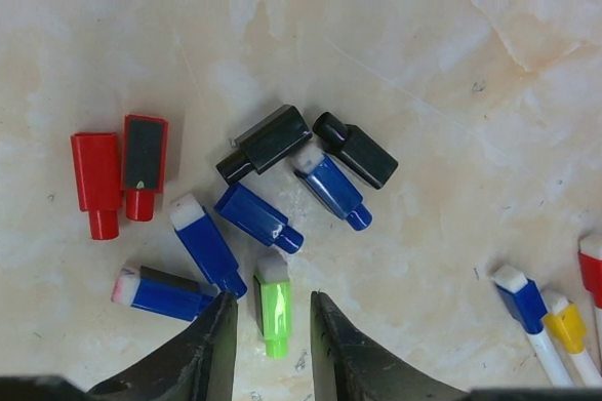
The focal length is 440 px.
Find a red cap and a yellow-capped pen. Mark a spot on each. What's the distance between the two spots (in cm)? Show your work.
Red cap: pixel (94, 146), depth ≈ 13.5 cm
Yellow-capped pen: pixel (563, 320), depth ≈ 21.3 cm
Offset in the image plane ≈ 20.7 cm
Depth offset = 21.3 − 13.5 = 7.8 cm
Total distance = √(offset in the image plane² + depth offset²) = √(20.7² + 7.8²) = 22.1 cm
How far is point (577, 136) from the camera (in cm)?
19.6
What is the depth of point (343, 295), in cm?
18.9
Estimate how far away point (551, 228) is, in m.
0.209
